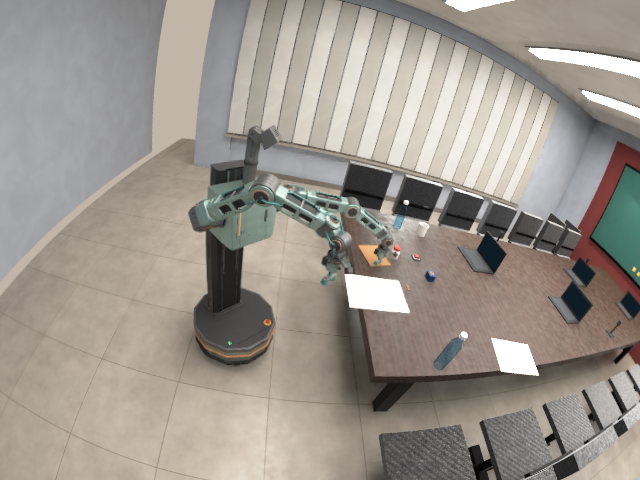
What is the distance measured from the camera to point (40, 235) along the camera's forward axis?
2041mm

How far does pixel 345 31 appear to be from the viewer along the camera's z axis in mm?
3240

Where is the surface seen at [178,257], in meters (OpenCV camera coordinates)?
(-1.347, 0.167, 2.487)

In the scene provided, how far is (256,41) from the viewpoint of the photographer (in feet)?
10.736

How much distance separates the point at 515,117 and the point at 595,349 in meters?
4.060

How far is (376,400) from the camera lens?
1667 mm

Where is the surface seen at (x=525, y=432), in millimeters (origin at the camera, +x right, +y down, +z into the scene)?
(1238, 1160, 1122)

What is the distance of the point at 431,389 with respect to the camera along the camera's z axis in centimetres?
187.9

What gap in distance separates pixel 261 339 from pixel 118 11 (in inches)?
165.03

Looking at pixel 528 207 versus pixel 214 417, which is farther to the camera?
pixel 528 207

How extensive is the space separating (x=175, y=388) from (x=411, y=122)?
440.7cm

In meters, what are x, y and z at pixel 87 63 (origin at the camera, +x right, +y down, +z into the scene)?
(-2.705, -2.053, 2.072)

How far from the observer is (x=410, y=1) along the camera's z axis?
2842 millimetres

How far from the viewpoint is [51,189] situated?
6.971ft

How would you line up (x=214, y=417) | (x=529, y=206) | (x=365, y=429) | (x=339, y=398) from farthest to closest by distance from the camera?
(x=529, y=206), (x=339, y=398), (x=365, y=429), (x=214, y=417)

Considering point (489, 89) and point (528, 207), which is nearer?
point (489, 89)

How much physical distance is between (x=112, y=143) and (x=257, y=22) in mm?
2680

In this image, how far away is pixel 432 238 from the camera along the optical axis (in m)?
2.323

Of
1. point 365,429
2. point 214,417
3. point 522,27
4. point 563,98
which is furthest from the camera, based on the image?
point 563,98

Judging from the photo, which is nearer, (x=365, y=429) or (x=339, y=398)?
(x=365, y=429)

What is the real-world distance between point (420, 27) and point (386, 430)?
474.4 cm

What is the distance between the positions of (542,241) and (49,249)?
6428mm

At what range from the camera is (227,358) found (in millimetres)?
1647
